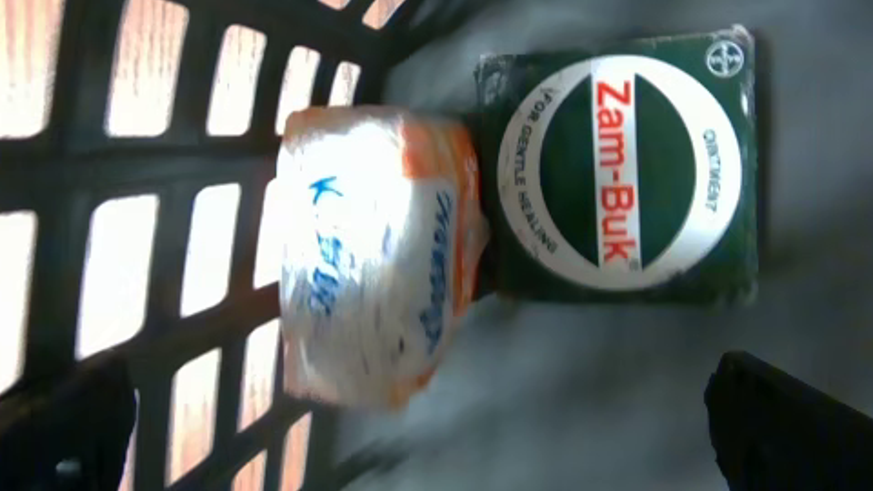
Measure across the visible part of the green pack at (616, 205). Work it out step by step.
Physical size ≈ 6.6 cm
Edges: (613, 45), (619, 299)
Size in pixels = √((619 - 613)² + (299 - 45)²) = 254 px
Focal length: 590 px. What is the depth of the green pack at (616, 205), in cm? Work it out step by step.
Depth = focal length · physical size / size in pixels = 590 · 6.6 / 254 = 15.3 cm
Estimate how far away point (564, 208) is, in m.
0.156
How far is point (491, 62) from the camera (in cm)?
16.0
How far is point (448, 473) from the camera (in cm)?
18.3
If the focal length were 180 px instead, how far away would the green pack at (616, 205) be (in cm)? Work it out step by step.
Depth = focal length · physical size / size in pixels = 180 · 6.6 / 254 = 4.7 cm
